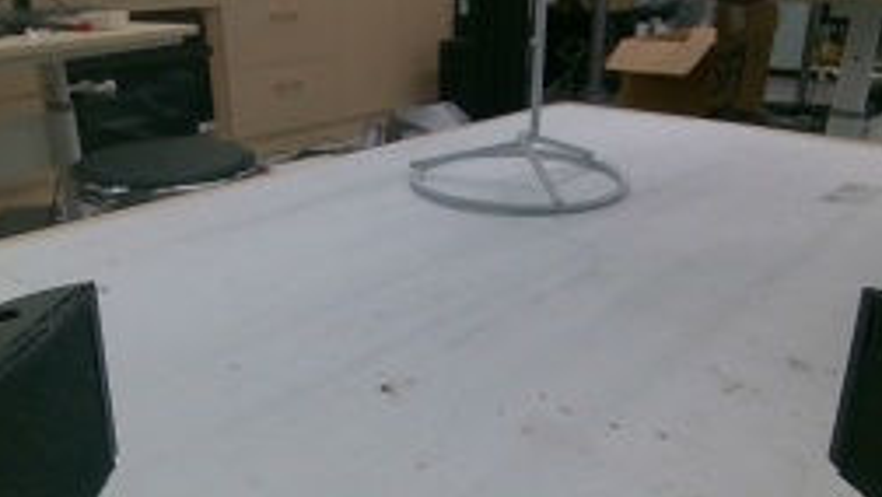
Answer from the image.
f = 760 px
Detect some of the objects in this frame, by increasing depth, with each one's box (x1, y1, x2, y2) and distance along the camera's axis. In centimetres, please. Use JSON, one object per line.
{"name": "black round stool", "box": [74, 136, 256, 210], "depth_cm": 125.7}
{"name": "cardboard box", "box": [606, 28, 718, 116], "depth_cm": 219.3}
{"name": "cardboard box", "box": [714, 0, 777, 116], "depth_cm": 226.1}
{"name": "wooden drawer cabinet", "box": [231, 60, 340, 140], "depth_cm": 300.0}

